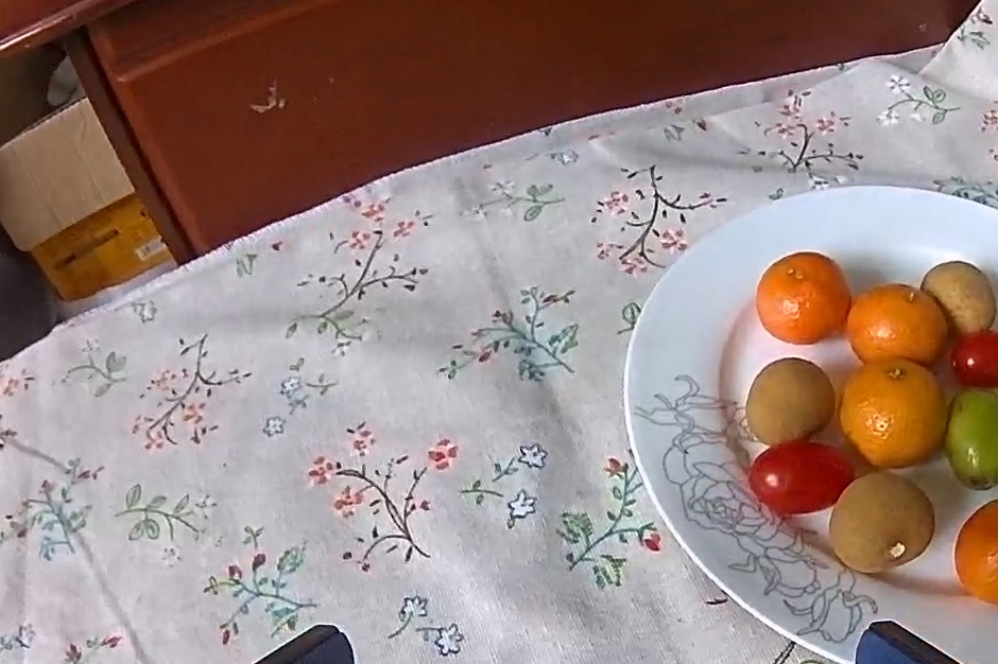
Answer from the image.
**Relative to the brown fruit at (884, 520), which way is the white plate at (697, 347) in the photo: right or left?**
Left.

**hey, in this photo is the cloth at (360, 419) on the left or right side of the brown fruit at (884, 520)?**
Left.

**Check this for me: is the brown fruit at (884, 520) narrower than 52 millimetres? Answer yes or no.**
Yes.

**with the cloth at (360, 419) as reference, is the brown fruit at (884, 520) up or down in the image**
Down.

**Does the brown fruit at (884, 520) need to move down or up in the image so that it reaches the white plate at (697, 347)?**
Up.

